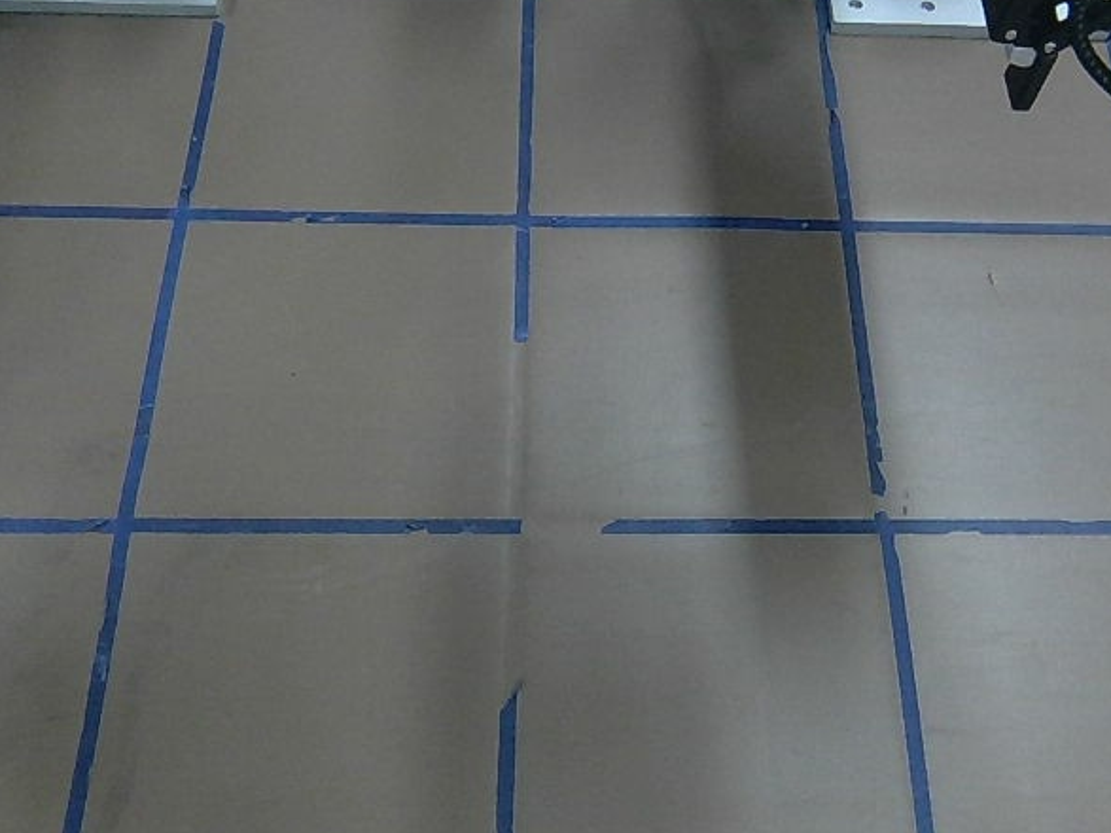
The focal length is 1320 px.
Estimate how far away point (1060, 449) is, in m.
0.899
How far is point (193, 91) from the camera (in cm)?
102.2
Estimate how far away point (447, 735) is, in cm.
78.5
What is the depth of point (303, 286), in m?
0.936
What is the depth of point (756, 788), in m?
0.778
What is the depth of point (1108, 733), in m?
0.804
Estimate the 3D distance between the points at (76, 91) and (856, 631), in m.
0.703
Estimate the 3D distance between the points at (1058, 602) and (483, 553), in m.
0.370
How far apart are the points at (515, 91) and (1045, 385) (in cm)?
45.4
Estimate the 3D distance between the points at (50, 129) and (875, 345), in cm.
63.3
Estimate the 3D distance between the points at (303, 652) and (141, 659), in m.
0.098
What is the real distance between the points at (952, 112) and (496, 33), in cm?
36.7
